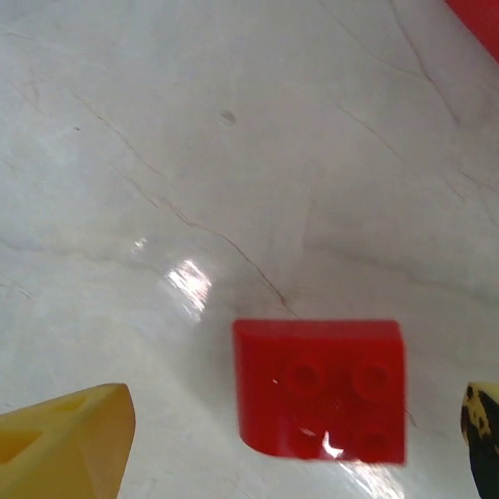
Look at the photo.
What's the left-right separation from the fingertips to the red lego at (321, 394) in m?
right 0.006 m

